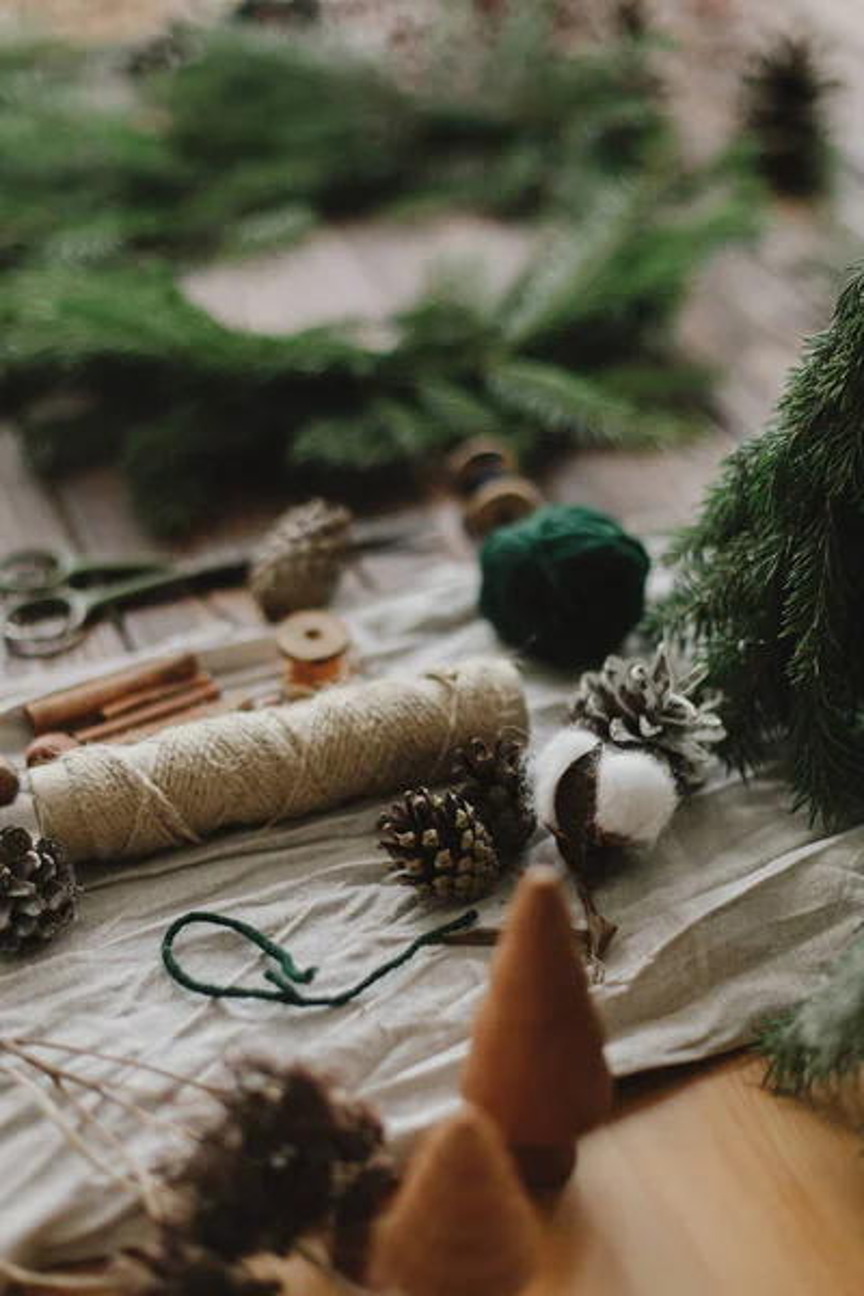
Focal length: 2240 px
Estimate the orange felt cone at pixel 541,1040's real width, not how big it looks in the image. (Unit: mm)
Around 41 millimeters.
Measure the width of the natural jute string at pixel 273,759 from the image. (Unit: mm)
Around 41 millimeters.
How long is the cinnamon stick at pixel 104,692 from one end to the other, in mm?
Around 72 millimeters.
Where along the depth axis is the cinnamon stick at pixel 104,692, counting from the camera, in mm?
Around 911 millimeters.
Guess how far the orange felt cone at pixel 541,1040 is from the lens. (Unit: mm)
Around 704 millimeters.
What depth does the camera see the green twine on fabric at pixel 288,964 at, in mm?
Around 810 millimeters.
